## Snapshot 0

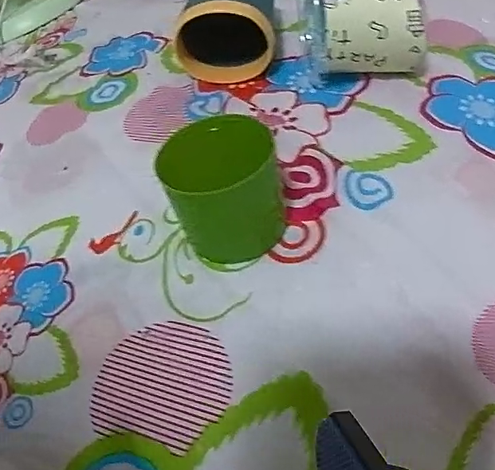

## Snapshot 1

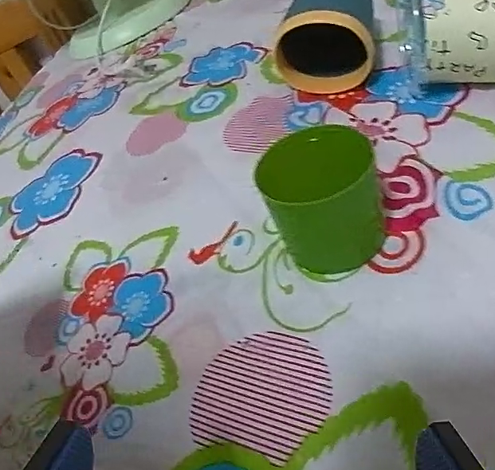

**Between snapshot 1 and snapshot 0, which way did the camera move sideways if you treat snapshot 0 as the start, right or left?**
left

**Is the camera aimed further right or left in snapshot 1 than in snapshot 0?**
left

